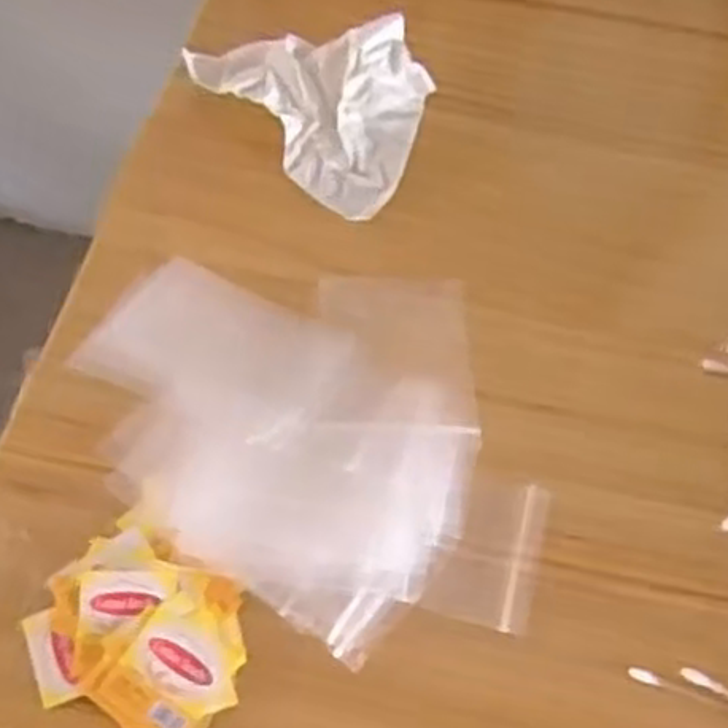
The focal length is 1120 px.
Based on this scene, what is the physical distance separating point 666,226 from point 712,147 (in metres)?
0.064

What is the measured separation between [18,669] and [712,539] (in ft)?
0.981

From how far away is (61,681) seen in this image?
1.453ft

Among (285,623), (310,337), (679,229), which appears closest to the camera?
(285,623)

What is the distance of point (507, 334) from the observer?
556mm

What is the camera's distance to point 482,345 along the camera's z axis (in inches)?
21.62

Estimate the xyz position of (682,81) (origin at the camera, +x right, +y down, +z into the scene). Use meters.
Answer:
(0.178, -0.156, 0.659)

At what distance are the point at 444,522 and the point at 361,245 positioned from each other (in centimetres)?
17.6

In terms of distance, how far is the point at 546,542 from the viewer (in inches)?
18.94

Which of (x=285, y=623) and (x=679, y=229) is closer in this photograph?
(x=285, y=623)

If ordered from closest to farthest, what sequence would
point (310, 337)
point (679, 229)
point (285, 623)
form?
point (285, 623)
point (310, 337)
point (679, 229)

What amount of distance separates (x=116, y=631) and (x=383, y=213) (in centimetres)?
26.0

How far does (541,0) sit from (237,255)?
0.260 m

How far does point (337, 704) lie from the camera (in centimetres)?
44.1

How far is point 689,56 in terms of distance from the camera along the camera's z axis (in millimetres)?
667

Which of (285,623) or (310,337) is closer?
(285,623)

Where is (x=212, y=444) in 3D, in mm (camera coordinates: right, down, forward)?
(-66, 35, 481)

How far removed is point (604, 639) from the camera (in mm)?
458

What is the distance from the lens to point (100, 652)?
1.466 feet

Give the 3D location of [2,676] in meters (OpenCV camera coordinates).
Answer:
(-0.149, 0.128, 0.445)

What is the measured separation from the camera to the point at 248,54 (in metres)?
0.628

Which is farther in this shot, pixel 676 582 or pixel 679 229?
pixel 679 229

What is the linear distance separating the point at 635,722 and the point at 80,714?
0.728 ft
